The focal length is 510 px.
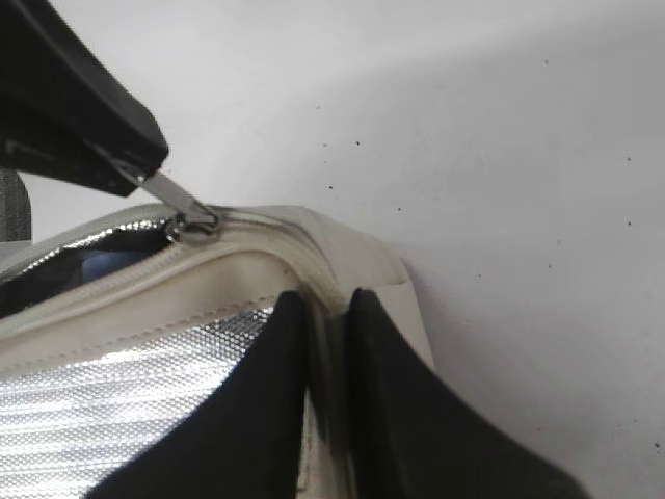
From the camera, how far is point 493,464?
60mm

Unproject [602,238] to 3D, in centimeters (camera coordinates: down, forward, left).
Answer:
(0.4, 23.7, -12.3)

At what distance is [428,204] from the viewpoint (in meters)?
0.261

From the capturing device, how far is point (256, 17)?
29.9cm

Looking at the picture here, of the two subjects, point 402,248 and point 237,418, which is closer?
point 237,418

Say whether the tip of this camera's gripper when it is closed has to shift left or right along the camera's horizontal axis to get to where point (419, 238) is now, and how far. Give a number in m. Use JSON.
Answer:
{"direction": "right", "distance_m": 0.044}

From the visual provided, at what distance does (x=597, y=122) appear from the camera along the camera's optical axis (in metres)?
0.242

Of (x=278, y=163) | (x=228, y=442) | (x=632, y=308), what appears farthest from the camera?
(x=278, y=163)

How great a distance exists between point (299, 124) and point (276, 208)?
0.049 metres

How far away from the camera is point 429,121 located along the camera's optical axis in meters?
0.264

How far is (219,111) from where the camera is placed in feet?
0.987

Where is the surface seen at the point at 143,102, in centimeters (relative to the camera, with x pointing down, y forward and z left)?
(-7.9, 31.7, 11.8)

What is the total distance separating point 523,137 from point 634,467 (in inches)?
6.18

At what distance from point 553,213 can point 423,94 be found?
0.089 meters

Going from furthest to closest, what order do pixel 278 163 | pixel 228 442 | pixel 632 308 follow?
pixel 278 163, pixel 632 308, pixel 228 442

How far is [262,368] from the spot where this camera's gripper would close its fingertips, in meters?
0.037

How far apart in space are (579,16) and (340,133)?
129mm

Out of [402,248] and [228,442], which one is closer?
[228,442]

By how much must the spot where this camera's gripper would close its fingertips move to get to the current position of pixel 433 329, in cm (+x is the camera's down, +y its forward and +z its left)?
(2.4, 13.3, -5.1)

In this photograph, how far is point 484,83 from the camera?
0.258m

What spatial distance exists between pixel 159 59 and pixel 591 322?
28.1cm

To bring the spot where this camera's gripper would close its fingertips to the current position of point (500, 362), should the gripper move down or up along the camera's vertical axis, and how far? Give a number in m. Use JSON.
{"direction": "down", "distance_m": 0.037}

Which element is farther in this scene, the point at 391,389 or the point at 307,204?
the point at 307,204

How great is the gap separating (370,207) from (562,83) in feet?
0.362

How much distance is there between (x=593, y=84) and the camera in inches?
9.60

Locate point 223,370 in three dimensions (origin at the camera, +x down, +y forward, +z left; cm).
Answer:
(3.7, 13.6, 2.9)

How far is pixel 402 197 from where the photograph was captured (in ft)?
0.870
